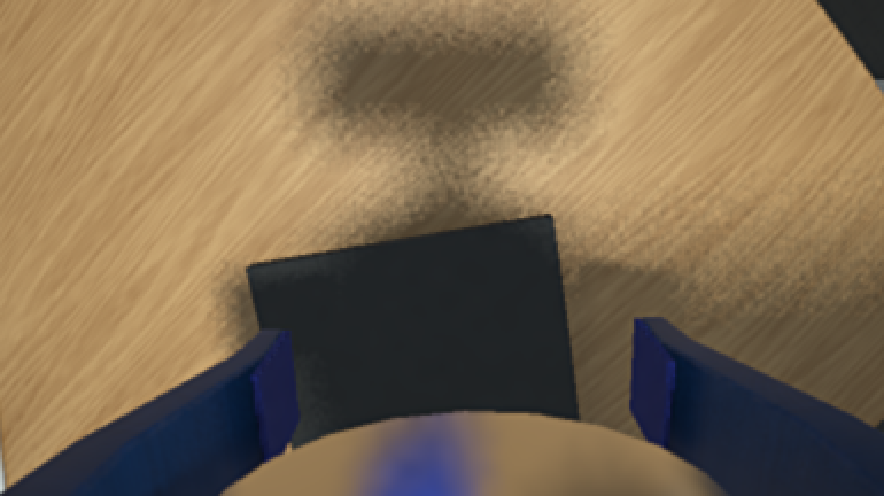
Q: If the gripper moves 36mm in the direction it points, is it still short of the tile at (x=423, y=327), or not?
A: Yes.
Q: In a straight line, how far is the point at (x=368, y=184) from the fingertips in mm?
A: About 98mm from the point at (x=368, y=184).
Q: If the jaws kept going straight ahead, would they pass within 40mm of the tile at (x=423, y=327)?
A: Yes.
